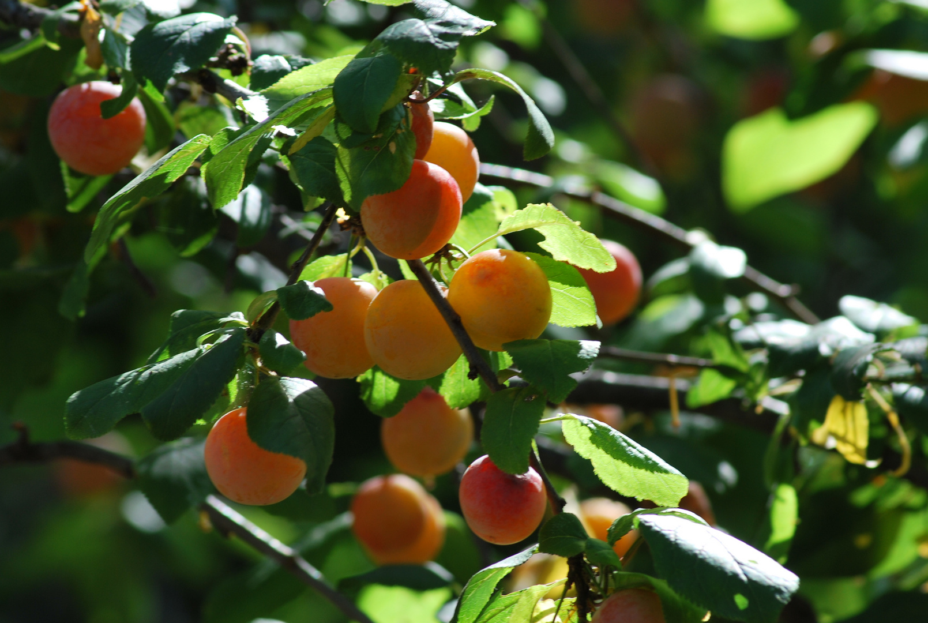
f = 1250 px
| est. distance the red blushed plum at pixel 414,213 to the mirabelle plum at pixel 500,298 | 3.2 cm |
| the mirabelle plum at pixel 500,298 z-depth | 33.2 cm |
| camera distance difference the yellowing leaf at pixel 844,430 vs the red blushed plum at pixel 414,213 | 11.9 cm |
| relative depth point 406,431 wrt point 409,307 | 17.7 cm |
